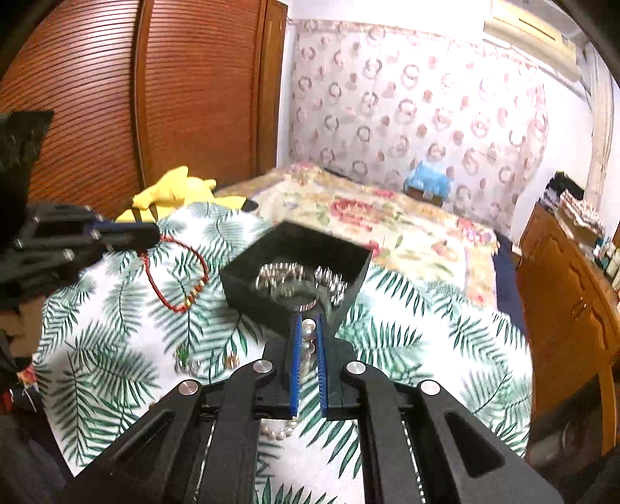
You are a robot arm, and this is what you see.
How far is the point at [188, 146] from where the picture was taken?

~0.913 m

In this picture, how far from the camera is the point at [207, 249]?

~0.353 m

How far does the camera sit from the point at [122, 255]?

~0.327 m

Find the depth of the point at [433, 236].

~1.005 m

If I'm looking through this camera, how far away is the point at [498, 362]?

~0.210 m

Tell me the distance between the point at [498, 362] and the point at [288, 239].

~0.333 m

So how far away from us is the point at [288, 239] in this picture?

~0.329 m

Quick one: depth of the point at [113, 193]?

~0.698 m

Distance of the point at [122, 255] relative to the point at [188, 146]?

~0.816 m

